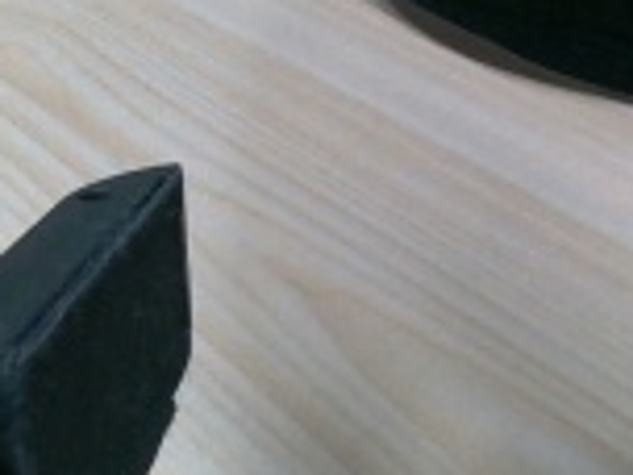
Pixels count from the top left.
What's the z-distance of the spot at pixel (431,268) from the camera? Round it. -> 15 centimeters
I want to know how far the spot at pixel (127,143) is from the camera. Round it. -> 19 centimeters
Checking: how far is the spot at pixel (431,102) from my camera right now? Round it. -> 18 centimeters
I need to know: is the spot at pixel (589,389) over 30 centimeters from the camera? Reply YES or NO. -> NO
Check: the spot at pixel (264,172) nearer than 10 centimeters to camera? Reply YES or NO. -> NO
